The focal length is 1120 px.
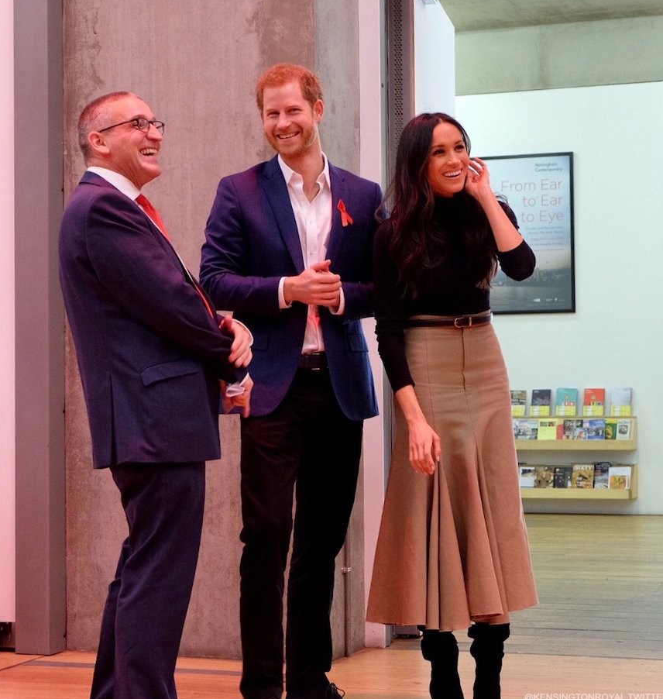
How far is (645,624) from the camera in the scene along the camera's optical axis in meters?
4.23

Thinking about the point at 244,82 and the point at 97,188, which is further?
the point at 244,82

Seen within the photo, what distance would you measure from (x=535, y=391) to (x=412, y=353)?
6075 millimetres

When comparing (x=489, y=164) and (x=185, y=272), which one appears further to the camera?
(x=489, y=164)

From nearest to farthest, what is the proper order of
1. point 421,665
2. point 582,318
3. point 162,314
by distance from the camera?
point 162,314, point 421,665, point 582,318

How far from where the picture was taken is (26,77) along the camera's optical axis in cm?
391

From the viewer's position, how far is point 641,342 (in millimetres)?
8384

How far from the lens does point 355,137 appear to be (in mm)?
3870

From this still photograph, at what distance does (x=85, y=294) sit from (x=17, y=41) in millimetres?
1919

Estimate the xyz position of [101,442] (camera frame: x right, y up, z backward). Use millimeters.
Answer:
(-479, -193, -2339)

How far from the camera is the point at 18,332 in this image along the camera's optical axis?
3.91 m

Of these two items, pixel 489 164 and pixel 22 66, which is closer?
pixel 22 66

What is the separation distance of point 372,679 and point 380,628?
470mm

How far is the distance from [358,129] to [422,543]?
1.76 m

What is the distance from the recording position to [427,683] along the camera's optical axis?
333 cm

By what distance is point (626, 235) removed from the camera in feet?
27.8

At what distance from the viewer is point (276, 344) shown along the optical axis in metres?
2.82

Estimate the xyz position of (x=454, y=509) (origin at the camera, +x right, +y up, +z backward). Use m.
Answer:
(0.29, -0.38, -2.68)

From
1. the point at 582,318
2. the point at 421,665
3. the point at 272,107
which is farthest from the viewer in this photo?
the point at 582,318

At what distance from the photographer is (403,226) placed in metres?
2.70

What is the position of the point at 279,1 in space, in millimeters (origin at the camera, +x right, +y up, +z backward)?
(-168, 1121, -3615)

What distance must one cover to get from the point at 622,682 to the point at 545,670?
264mm

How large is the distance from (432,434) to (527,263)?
0.49 meters
